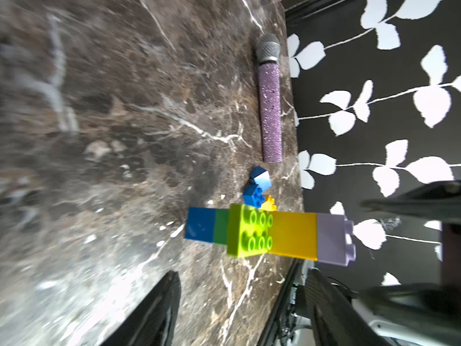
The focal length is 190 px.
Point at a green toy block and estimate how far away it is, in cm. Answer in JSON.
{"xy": [251, 221], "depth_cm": 13.4}
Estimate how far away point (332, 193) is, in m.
0.714
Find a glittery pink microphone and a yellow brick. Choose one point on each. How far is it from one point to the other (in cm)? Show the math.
Glittery pink microphone: pixel (268, 45), depth ~ 37.3 cm
Yellow brick: pixel (294, 228), depth ~ 15.2 cm
Gap across the image ~ 26.6 cm
Depth gap = 37.3 - 15.2 = 22.1 cm
Distance = sqrt(gap across the image**2 + depth gap**2) = sqrt(26.6**2 + 22.1**2) = 34.6 cm
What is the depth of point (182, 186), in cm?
21.1
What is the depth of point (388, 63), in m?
0.583
